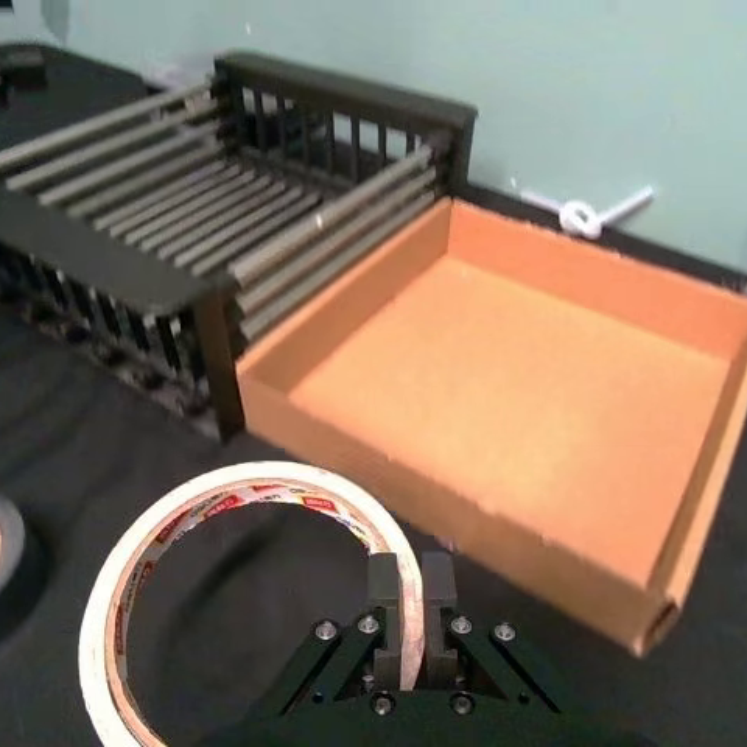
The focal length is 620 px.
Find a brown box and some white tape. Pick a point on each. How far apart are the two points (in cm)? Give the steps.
Brown box: pixel (531, 389), depth: about 32.4 cm
White tape: pixel (237, 486), depth: about 19.0 cm
Gap in the image plane: about 12.5 cm
Depth gap = 32.4 - 19.0 = 13.4 cm
Straight-line distance = sqrt(gap in the image plane^2 + depth gap^2) = sqrt(12.5^2 + 13.4^2) = 18.3 cm
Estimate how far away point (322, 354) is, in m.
0.331
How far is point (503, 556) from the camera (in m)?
0.237
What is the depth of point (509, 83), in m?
0.441
